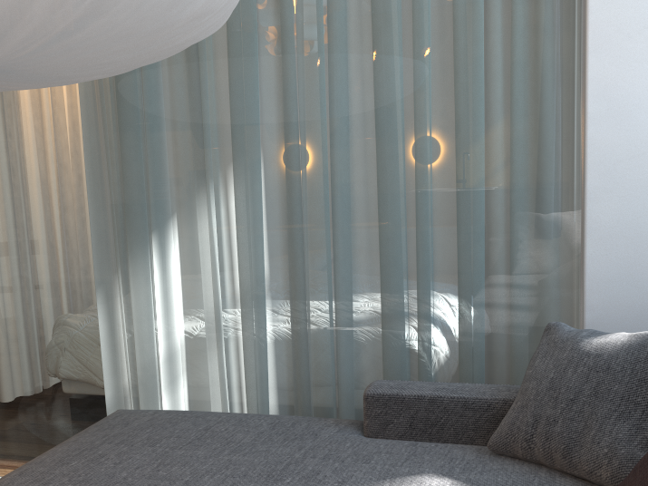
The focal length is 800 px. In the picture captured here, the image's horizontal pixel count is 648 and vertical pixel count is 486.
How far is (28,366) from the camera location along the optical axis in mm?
3110

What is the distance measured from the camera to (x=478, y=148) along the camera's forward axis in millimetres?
2535

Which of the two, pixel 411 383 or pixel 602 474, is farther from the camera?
pixel 411 383

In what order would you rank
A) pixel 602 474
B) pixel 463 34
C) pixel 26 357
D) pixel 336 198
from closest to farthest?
1. pixel 602 474
2. pixel 463 34
3. pixel 336 198
4. pixel 26 357

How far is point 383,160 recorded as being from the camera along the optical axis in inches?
103

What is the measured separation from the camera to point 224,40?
2.73 metres

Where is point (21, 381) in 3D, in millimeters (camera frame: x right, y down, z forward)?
(-1215, 553, 3127)

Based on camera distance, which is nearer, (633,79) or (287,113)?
(633,79)

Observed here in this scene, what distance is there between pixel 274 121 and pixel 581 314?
1.18 m

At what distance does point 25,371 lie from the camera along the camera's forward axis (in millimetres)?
3116

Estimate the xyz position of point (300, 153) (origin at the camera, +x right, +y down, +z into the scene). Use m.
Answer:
(-0.08, -0.30, 2.70)

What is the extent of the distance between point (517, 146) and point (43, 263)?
1790 mm

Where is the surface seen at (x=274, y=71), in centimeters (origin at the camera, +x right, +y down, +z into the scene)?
(-17, -57, 269)

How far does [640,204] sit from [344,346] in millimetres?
1020

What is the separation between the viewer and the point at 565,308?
2512 mm

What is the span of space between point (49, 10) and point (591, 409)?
149cm

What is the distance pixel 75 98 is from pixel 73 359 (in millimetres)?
988

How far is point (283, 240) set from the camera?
275 centimetres

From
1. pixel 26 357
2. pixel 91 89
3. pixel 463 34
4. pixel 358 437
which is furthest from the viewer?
pixel 26 357

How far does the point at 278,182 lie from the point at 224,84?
38cm

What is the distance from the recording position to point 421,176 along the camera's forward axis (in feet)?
8.50

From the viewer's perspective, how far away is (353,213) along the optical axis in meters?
2.67

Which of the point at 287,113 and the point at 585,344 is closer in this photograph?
the point at 585,344
